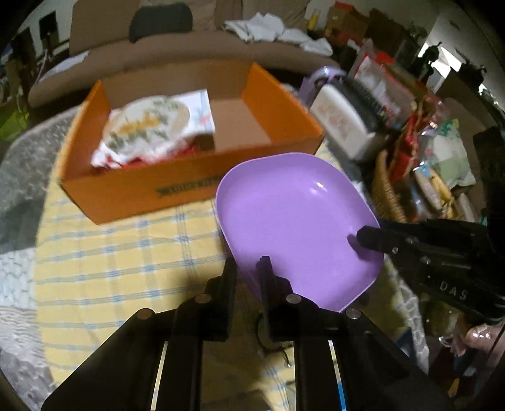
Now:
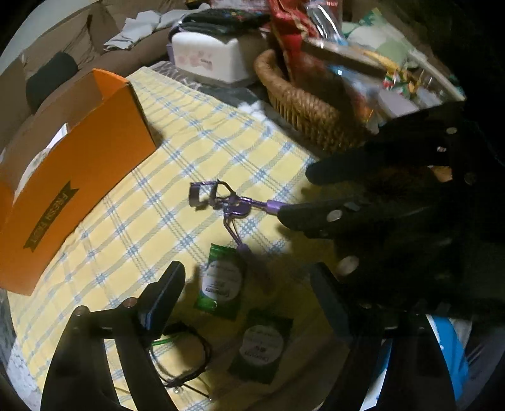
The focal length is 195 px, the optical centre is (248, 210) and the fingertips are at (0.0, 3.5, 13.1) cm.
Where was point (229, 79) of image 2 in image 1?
[352, 156]
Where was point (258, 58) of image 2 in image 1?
[380, 157]
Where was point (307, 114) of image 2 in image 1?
[392, 215]
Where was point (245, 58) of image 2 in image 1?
[369, 148]
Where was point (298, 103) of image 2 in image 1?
[391, 205]
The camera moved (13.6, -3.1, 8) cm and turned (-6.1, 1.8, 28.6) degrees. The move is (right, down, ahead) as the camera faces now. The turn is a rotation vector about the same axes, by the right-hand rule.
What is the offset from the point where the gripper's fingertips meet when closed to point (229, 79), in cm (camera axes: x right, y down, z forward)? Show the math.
Match in image 1: (352, 156)
Lens distortion: too large to triangulate
Depth by eye ≈ 23.8 cm
Right of the camera ≈ -2.7 cm
Down from the camera ≈ -19.1 cm
Offset = (right, down, depth) − fingertips = (-2.7, -19.1, 23.8) − (0.0, 3.5, 13.1) = (-2.7, -22.6, 10.7) cm
Is that point where the fingertips would close? no
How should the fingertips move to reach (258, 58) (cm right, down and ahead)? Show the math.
Match in image 1: (380, 157)
Lens distortion: too large to triangulate
Depth by eye ≈ 19.3 cm
Right of the camera ≈ 1.3 cm
Down from the camera ≈ -19.4 cm
Offset = (right, down, depth) − fingertips = (1.3, -19.4, 19.3) − (0.0, 3.5, 13.1) = (1.3, -22.9, 6.2) cm
Is that point where the fingertips would close? no
